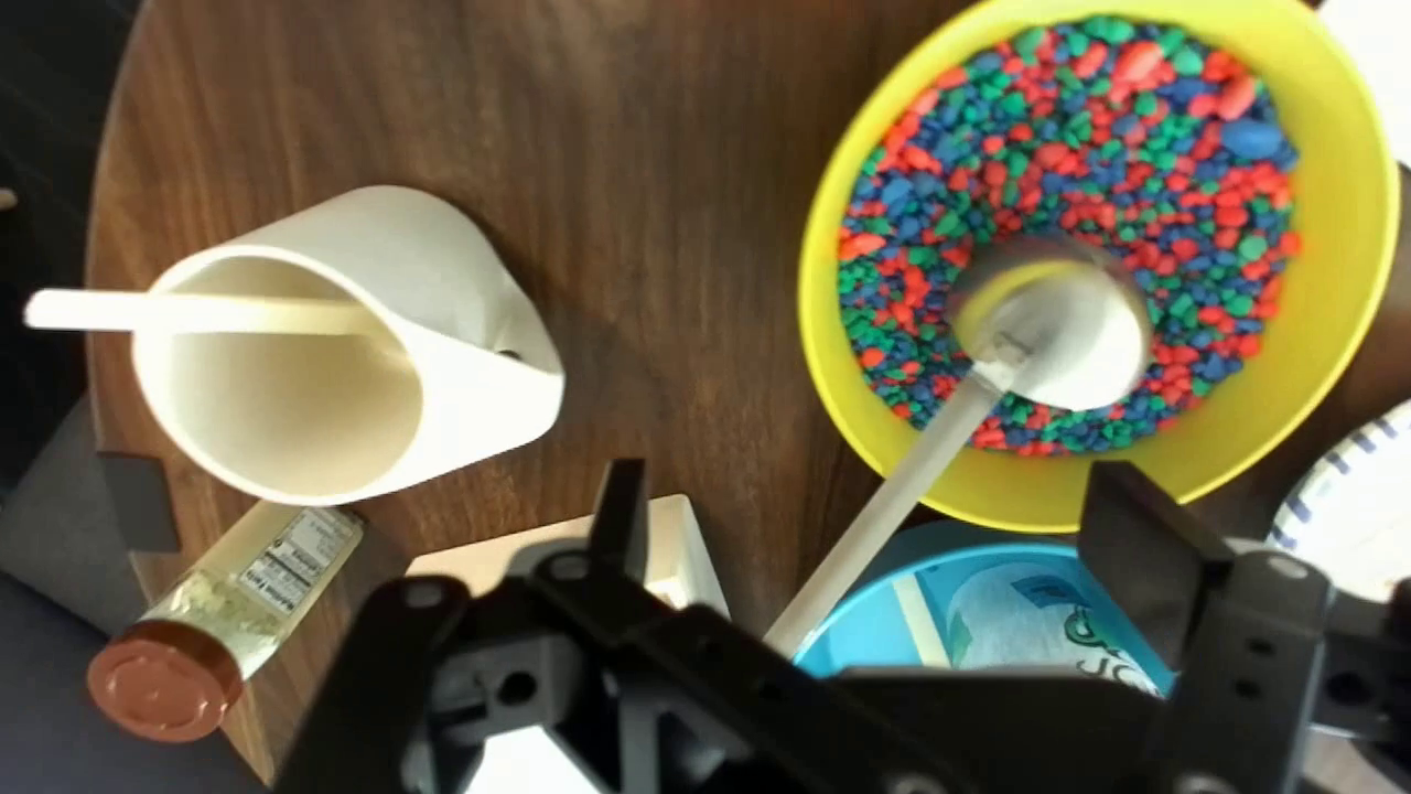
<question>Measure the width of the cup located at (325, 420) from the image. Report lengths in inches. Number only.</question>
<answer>3.3</answer>
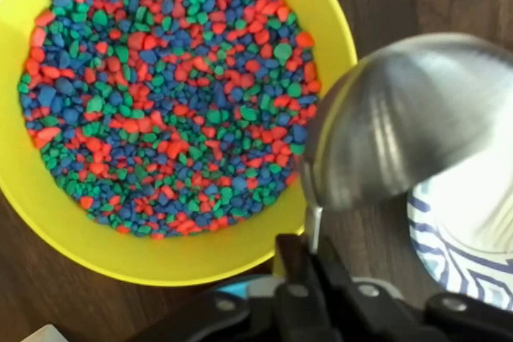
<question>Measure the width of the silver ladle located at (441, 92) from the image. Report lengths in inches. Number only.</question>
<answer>1.3</answer>
